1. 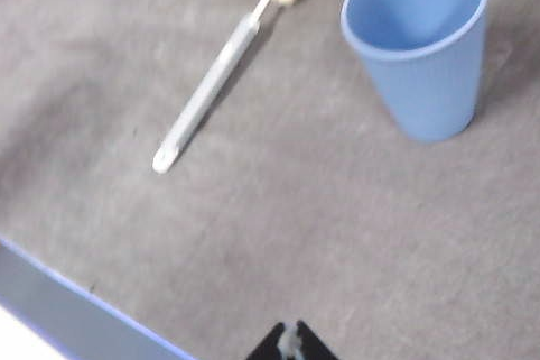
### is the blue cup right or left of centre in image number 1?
right

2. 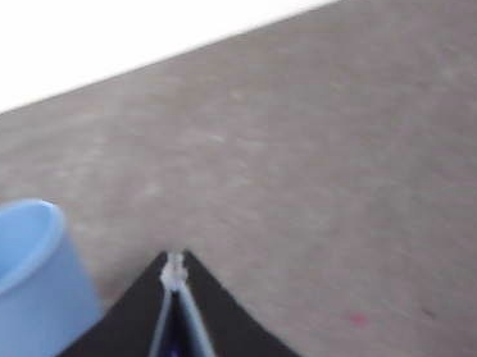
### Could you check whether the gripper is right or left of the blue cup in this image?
right

